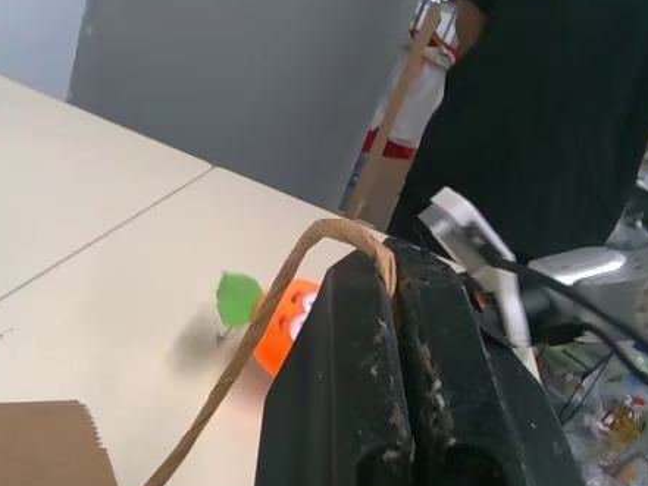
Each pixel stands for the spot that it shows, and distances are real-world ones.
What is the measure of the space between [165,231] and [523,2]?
661mm

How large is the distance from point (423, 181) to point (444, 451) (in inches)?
35.82

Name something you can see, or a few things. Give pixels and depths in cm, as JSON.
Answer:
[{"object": "black T-shirt", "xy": [603, 43], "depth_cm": 84.0}]

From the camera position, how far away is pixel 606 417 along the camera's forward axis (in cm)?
142.5

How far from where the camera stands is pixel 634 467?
129.6 cm

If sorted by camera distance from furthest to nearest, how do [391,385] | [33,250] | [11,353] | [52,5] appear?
[52,5], [33,250], [11,353], [391,385]

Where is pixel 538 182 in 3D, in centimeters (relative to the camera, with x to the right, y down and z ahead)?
(33.4, -9.4, 89.3)

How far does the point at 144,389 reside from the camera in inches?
13.26

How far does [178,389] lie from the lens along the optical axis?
346mm

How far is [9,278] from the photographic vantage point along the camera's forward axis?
1.240ft

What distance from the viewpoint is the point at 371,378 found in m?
0.06

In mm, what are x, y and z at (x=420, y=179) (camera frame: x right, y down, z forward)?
(159, -104, 951)

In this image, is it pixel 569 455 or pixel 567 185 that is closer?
pixel 569 455

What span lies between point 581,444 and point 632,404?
20.5 centimetres

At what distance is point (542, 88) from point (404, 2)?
28.2 centimetres

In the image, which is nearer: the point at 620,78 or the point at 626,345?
the point at 626,345

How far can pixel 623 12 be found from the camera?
32.64 inches

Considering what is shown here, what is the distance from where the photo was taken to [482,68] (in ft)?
2.90
